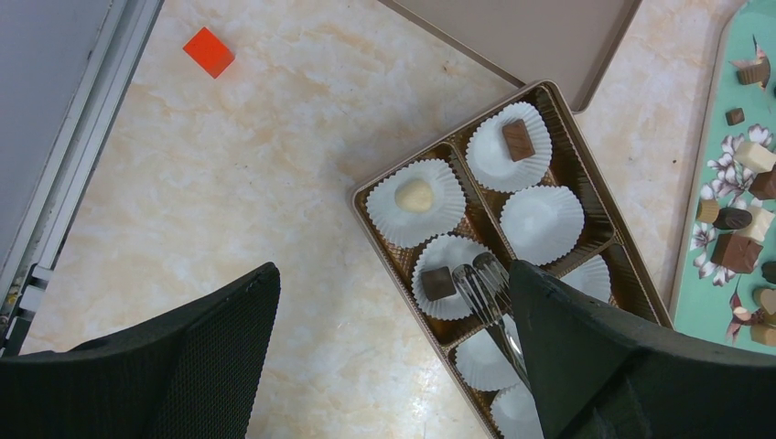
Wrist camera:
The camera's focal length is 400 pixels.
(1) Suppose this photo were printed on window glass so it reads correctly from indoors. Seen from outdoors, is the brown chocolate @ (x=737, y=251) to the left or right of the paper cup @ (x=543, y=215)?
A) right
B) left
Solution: B)
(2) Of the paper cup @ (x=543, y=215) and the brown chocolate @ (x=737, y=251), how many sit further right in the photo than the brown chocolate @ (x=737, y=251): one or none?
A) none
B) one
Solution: A)
